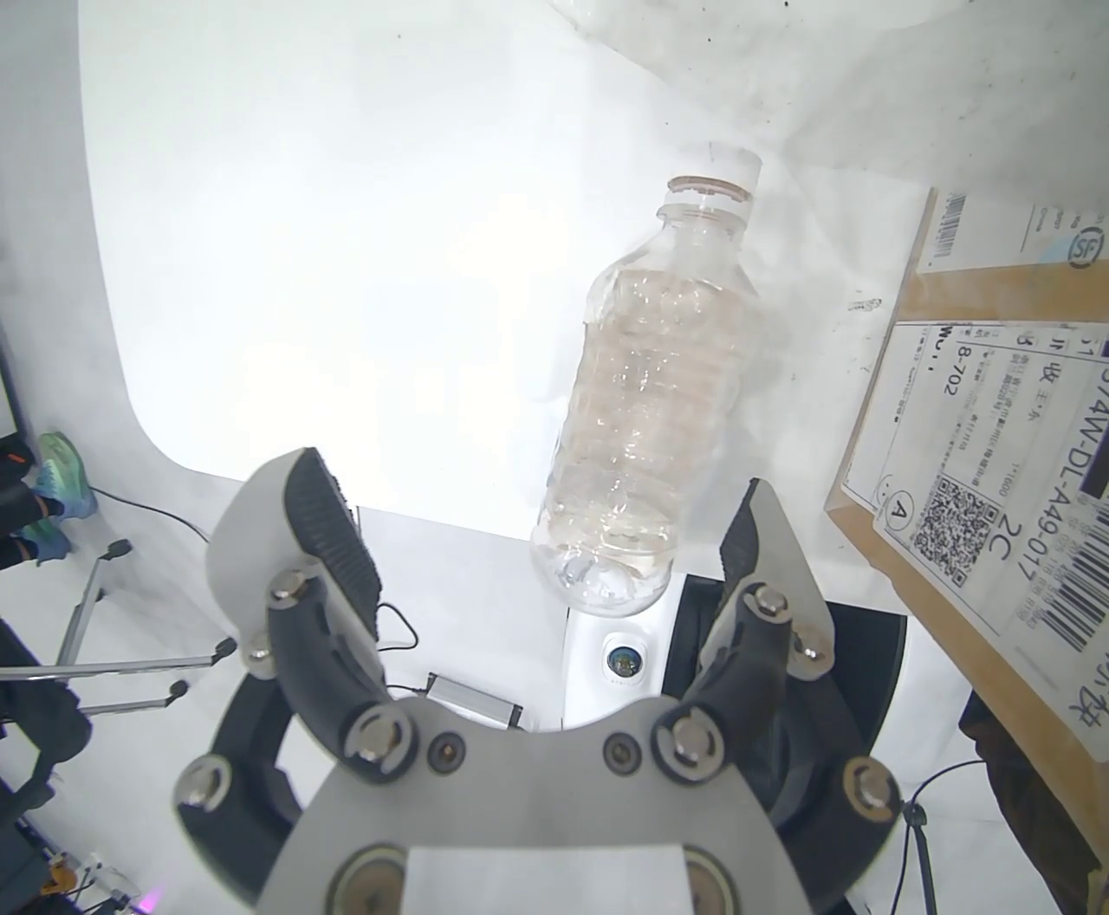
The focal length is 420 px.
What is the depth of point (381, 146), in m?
0.188
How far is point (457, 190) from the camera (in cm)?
18.9
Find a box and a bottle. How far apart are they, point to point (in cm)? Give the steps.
Box: pixel (972, 487), depth: about 11.5 cm
Bottle: pixel (668, 315), depth: about 13.9 cm
Difference across the image: about 10.3 cm
Depth difference = 13.9 - 11.5 = 2.4 cm
Distance = sqrt(difference across the image^2 + depth difference^2) = sqrt(10.3^2 + 2.4^2) = 10.6 cm
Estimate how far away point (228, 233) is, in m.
0.219
